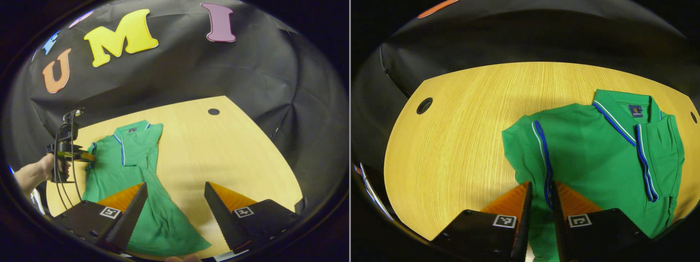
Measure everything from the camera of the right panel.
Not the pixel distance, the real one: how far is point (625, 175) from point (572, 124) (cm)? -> 12.1
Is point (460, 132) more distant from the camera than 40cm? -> Nope
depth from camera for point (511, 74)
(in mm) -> 235
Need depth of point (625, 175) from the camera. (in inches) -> 4.3
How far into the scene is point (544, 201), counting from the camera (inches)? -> 4.9
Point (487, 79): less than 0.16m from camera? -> Nope
